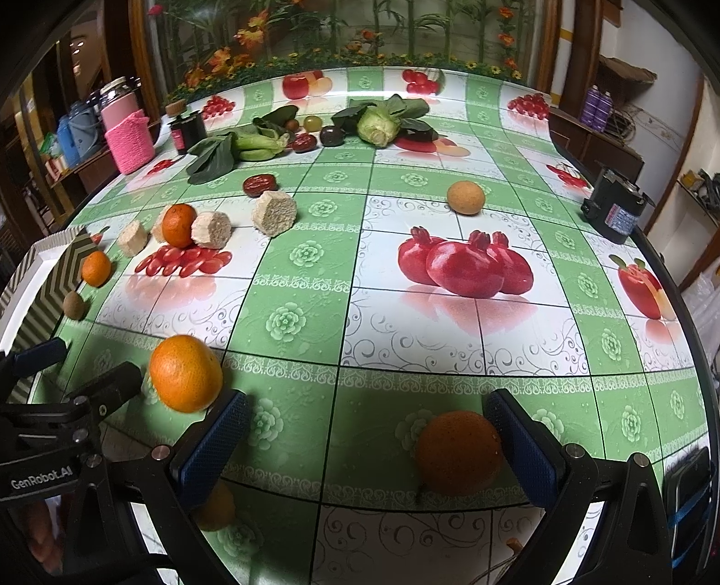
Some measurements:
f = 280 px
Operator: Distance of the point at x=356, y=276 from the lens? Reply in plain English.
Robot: The point at x=356, y=276 sits about 157 mm away.
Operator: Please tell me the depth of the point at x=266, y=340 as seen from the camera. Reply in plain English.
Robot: Roughly 131 mm.
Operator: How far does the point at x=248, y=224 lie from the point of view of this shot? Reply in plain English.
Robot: 192 mm, roughly.
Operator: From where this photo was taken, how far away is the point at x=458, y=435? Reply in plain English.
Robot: Its depth is about 78 mm.
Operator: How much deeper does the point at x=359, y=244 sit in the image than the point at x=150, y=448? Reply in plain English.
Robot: 82 mm more distance.
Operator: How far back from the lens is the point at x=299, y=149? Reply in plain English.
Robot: 274 mm, roughly.
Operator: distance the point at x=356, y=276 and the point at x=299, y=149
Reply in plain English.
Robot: About 199 mm.
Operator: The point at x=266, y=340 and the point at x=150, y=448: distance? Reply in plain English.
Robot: The distance is about 85 mm.
